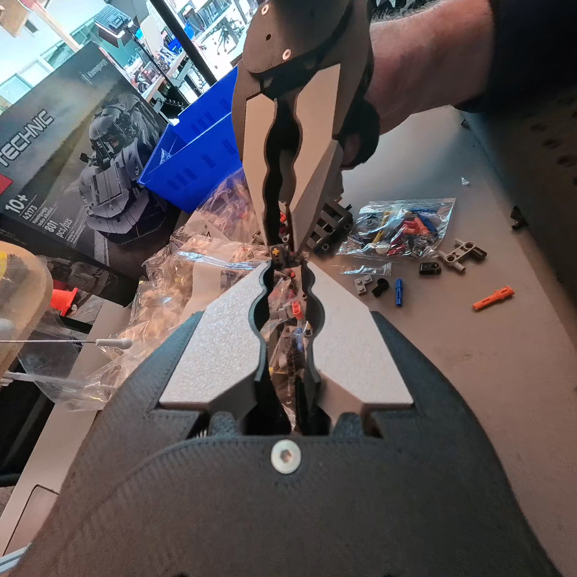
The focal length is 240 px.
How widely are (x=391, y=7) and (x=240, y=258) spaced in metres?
1.555

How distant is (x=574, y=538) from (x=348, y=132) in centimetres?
23.5

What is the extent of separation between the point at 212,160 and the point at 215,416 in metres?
0.439

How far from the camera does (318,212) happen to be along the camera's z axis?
0.144 metres

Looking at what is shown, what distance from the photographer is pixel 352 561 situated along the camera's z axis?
37mm

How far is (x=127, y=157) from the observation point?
46.0 centimetres

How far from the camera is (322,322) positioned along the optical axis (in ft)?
0.300

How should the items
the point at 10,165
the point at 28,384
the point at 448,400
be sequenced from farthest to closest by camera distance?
the point at 28,384 → the point at 10,165 → the point at 448,400

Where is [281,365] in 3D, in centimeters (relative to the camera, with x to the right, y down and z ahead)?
(-0.6, 6.8, 21.3)

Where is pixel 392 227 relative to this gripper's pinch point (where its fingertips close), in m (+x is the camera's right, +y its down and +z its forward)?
(0.100, -0.043, 0.081)

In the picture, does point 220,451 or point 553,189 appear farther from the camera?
point 553,189

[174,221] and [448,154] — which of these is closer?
[448,154]

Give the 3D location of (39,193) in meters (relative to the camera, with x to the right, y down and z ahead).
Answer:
(-0.348, -0.132, 0.338)

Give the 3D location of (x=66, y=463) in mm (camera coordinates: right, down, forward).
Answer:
(-307, 243, 335)

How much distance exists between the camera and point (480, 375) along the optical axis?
0.156 meters

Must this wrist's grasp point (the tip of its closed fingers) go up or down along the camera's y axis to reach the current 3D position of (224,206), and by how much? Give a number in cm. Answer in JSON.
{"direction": "up", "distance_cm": 11.7}

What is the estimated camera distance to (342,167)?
0.558 ft

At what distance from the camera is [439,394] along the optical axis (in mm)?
65

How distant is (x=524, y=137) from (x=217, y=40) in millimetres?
5691

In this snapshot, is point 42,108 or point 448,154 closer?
point 448,154

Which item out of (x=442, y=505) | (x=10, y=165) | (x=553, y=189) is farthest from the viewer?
(x=10, y=165)

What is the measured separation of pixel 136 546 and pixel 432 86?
0.956ft

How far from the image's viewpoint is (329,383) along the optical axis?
0.068 m

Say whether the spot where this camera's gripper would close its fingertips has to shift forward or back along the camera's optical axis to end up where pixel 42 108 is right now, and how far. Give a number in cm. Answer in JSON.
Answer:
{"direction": "forward", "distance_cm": 20.6}

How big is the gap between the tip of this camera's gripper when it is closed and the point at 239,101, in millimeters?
118

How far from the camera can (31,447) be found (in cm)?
88.9

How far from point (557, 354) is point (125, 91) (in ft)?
2.390
